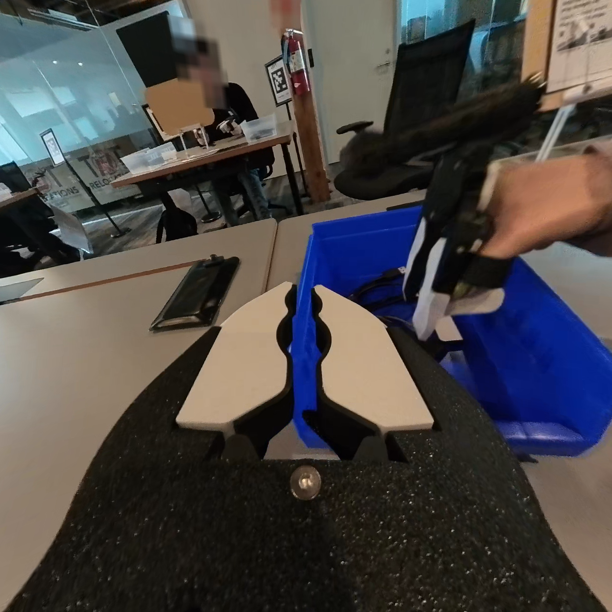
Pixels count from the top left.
* **further back: the printed sheet at <579, 43> or the black office chair at <428, 80>:** The black office chair
* **Euclidean distance the black office chair at <428, 80> to the flat black pouch at <198, 291>:** 1.686 m
* **front-most of the spot at pixel <43, 260>, the flat black pouch at <198, 291>:** The flat black pouch at <198, 291>
* **camera range to the blue bin at <529, 364>:** 0.224 m
* **depth of the spot at pixel <407, 267>:** 0.276 m
* **camera depth of the spot at pixel <170, 385>:** 0.072 m
* **depth at the spot at pixel <52, 173>:** 3.812 m
* **the spot at pixel <53, 282> observed depth:** 0.699 m
